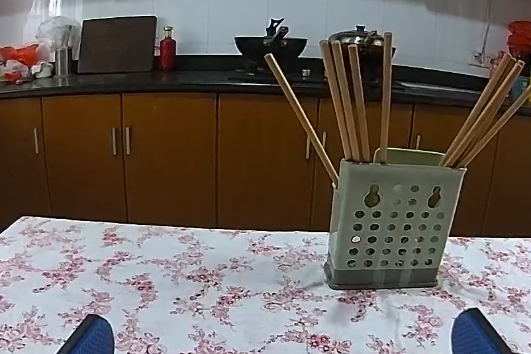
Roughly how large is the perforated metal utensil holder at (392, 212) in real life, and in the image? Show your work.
True span ~ 15.4 cm
Opposite edges: (386, 288), (403, 149)
Span in pixels = sqrt((403 - 386)**2 + (288 - 149)**2) = 140 px
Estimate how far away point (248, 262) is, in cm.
46.9
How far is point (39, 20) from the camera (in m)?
1.815
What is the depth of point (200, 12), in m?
1.865
